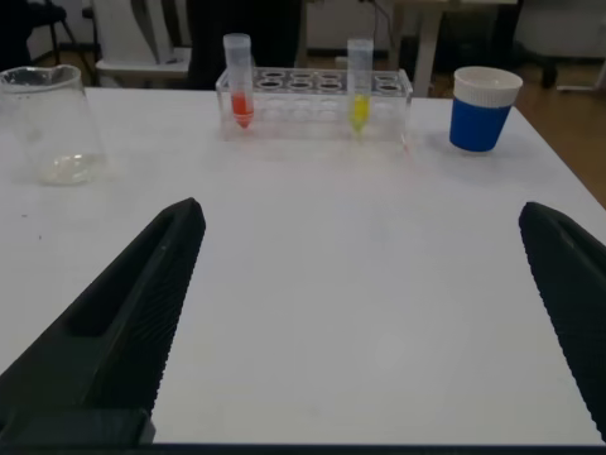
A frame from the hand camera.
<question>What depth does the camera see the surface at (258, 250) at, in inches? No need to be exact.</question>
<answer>Approximately 15 inches.</answer>
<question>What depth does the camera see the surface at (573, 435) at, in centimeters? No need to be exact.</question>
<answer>Around 24 centimeters.</answer>
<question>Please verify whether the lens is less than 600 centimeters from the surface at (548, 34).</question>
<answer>Yes.</answer>
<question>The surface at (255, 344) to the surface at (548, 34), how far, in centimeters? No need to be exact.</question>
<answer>Approximately 376 centimeters.</answer>
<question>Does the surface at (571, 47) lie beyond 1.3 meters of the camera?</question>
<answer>Yes.</answer>
